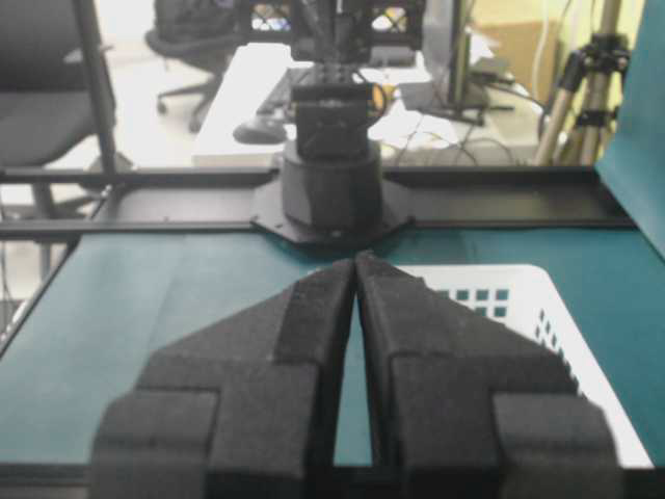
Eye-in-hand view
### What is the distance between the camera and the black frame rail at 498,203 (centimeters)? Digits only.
86.2

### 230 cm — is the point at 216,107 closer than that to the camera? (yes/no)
Yes.

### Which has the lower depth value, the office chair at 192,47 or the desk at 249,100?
desk

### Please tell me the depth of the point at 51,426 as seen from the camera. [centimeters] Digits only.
52.4

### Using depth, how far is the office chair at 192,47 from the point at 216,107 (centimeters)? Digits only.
156.8

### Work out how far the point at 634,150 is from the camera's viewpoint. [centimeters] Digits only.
82.6

